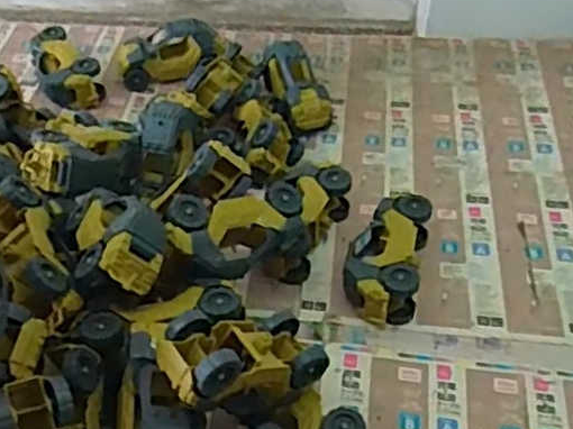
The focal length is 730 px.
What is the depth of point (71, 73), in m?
1.103
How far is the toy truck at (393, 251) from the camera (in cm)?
83.2
